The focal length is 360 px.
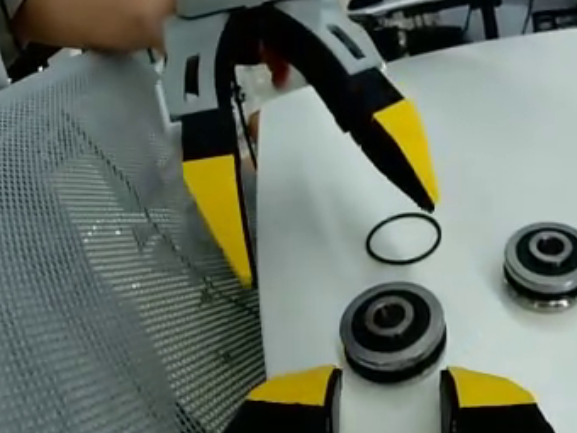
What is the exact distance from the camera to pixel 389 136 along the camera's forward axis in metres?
0.143

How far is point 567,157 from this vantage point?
0.644ft

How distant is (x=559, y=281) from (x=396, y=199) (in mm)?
129

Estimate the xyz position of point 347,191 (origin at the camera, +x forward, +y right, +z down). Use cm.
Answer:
(26.0, 4.3, -1.8)

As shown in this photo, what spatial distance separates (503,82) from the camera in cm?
35.3

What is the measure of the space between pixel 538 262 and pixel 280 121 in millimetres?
387

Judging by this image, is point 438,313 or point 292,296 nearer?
point 438,313

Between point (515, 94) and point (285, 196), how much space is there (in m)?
0.266

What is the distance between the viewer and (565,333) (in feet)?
0.354

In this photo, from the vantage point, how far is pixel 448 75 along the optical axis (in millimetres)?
429

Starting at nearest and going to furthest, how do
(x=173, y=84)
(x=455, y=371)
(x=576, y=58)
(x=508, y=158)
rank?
(x=455, y=371), (x=173, y=84), (x=508, y=158), (x=576, y=58)

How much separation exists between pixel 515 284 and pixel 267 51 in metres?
0.202

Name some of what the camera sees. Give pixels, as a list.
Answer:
- loose thin black rubber ring [406, 236]

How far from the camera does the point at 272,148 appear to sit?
15.28 inches

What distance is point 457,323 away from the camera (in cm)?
13.8

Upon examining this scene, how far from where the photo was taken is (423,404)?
4.54 inches

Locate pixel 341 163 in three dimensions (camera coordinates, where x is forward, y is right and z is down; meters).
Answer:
(0.297, 0.044, -0.044)

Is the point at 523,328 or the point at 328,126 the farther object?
the point at 328,126
